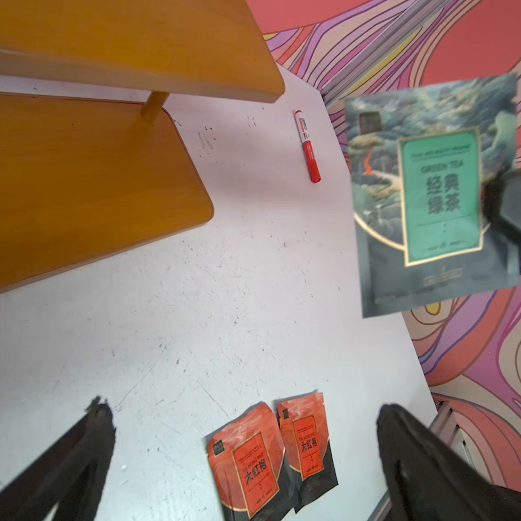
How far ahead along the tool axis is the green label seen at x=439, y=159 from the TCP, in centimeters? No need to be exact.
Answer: Around 6 cm.
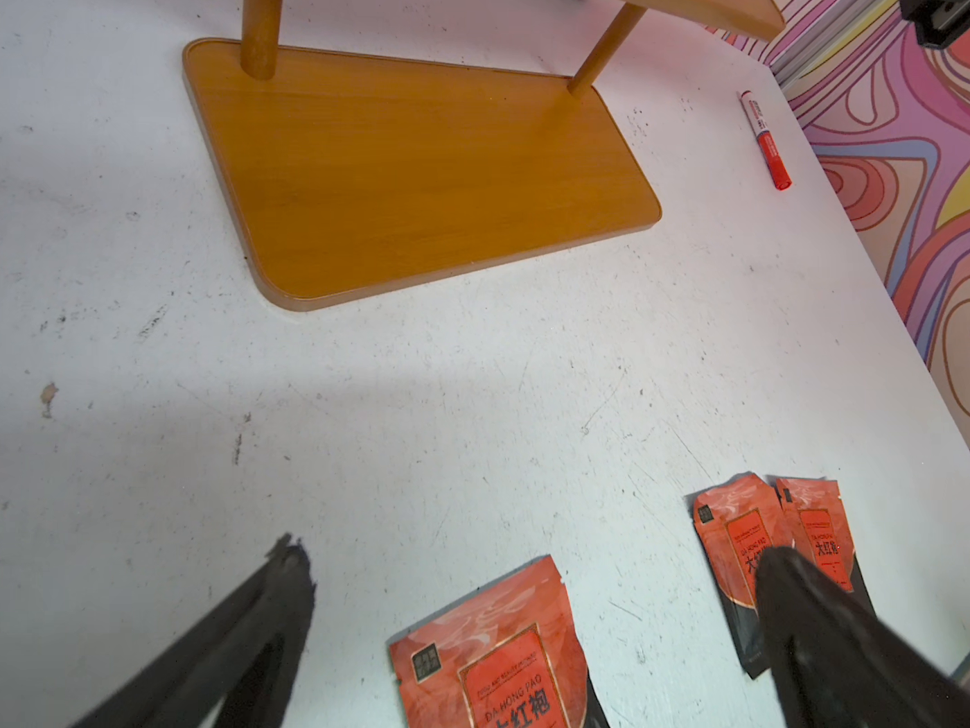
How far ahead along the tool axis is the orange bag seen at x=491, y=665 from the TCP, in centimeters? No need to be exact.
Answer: Around 4 cm.
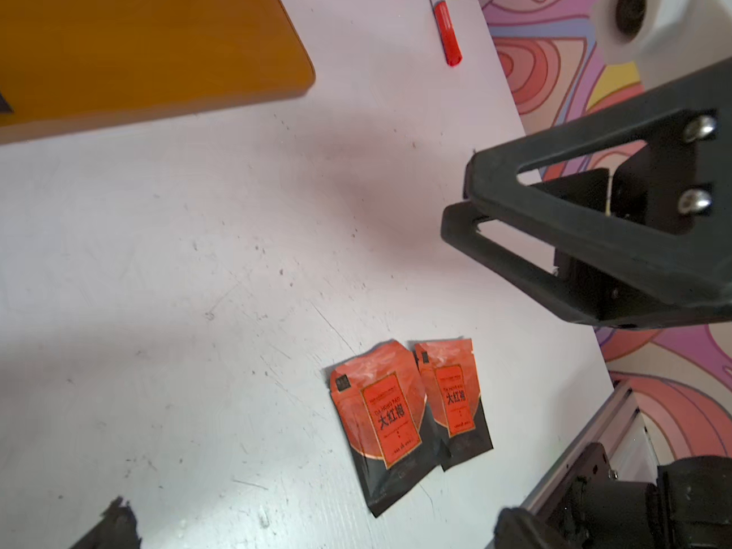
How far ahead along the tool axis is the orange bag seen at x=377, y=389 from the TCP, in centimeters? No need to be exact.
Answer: Around 14 cm.
